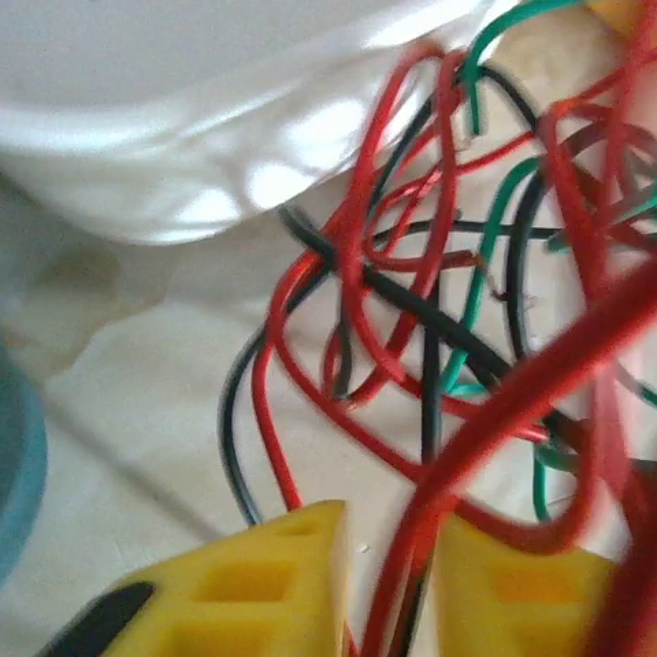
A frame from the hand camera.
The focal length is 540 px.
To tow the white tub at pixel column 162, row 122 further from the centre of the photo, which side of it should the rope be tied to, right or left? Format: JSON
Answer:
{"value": "left"}
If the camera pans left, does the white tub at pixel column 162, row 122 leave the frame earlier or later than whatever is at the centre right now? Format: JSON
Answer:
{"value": "later"}
